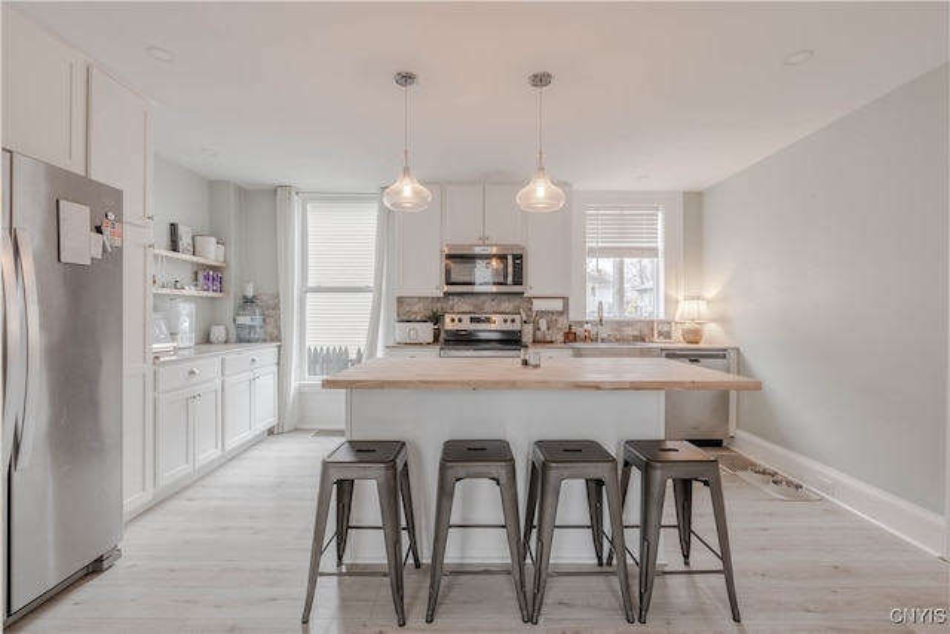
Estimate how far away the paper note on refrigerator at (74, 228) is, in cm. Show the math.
Endpoints: (73, 202), (75, 264)
True size ≈ 25.8 cm
Size in the image = sqrt((75 - 73)^2 + (264 - 202)^2) = 62 px
Focal length ≈ 450 px
Distance from the camera = focal length * true size / size in the image = 450 * 25.8 / 62 = 187.3 cm
